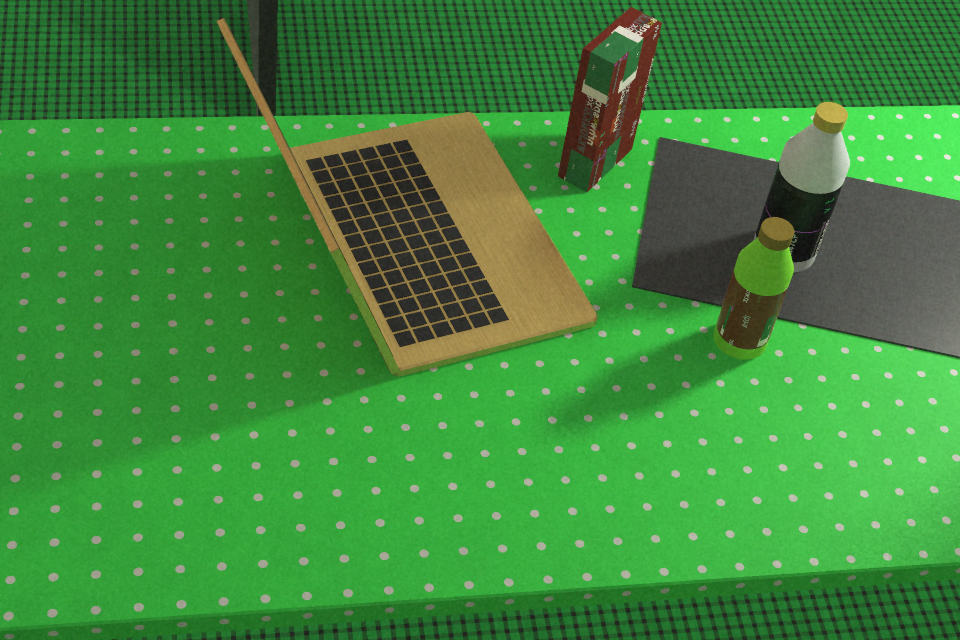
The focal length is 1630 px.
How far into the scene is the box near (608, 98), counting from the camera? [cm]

~160 centimetres

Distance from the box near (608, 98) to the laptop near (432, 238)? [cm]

~22 centimetres

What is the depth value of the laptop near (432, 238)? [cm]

~161 centimetres

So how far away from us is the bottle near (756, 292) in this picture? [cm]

~149 centimetres

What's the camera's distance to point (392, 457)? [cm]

~144 centimetres

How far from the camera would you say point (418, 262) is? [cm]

~159 centimetres

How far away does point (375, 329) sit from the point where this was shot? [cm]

~143 centimetres

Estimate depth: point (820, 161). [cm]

~154 centimetres

